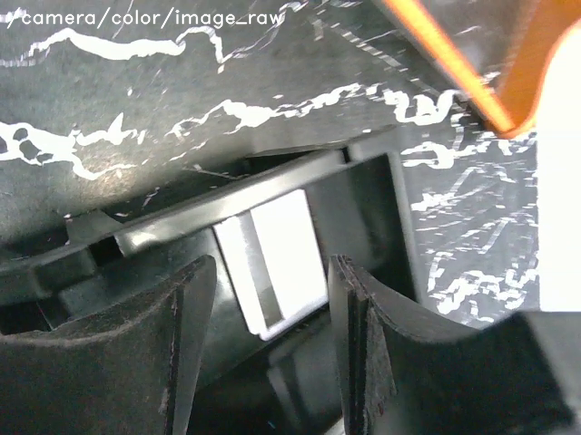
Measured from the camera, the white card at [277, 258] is 212 mm away.
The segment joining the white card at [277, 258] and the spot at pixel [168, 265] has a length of 62 mm.
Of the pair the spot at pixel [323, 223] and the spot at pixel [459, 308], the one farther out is the spot at pixel [459, 308].
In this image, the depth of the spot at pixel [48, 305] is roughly 153 mm.
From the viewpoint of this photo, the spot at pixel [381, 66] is 251 mm away.
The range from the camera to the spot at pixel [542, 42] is 315 mm.
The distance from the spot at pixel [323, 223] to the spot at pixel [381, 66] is 122 mm.
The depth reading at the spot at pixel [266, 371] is 204 mm.
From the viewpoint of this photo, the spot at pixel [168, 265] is 181 mm away.
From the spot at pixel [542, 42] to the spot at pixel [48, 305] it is 417 mm.
